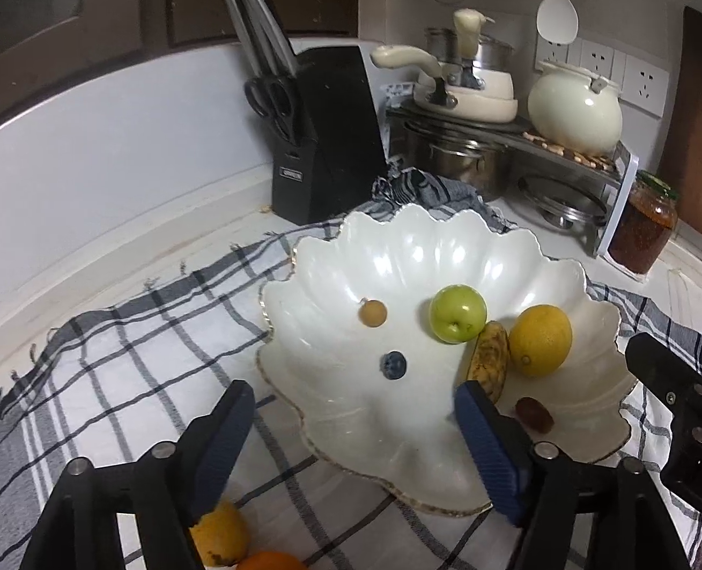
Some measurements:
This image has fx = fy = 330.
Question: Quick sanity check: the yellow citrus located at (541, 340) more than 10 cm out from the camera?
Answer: Yes.

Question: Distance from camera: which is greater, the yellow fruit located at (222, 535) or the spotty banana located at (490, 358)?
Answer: The spotty banana.

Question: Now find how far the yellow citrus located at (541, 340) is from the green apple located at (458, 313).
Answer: 6.9 cm.

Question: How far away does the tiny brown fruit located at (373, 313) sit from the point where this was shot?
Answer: 28.0 cm.

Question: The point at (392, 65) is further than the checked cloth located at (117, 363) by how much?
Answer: 6.6 cm.

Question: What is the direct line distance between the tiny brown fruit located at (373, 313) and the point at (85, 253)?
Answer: 35.0 cm.

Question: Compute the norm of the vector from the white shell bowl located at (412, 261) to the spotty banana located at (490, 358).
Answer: 13.0 cm.

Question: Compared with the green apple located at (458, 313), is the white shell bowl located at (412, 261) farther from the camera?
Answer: Yes.

